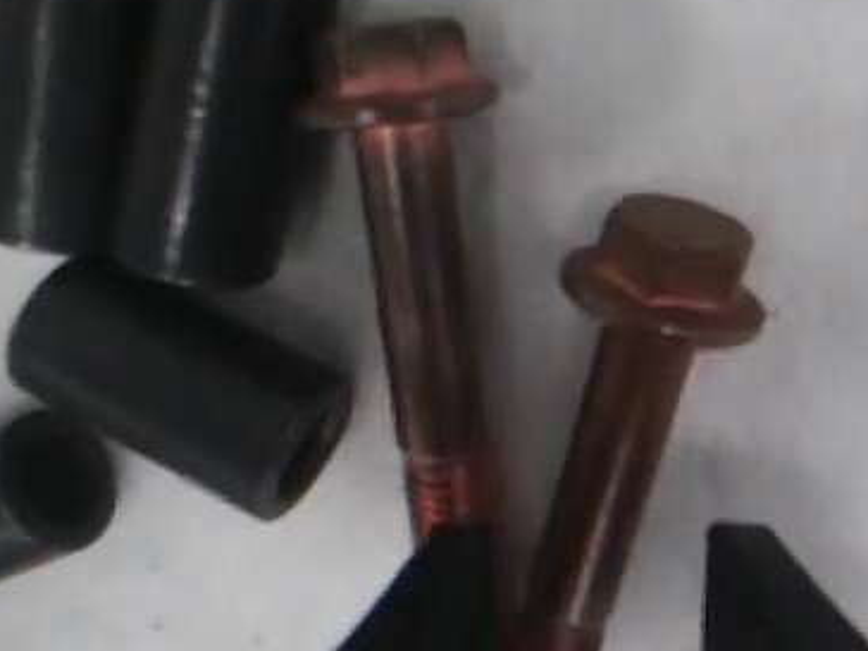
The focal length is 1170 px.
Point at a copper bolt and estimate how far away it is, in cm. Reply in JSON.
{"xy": [397, 82], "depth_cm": 11.5}
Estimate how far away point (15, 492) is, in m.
0.135
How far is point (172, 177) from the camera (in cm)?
11.9
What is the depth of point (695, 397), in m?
0.128
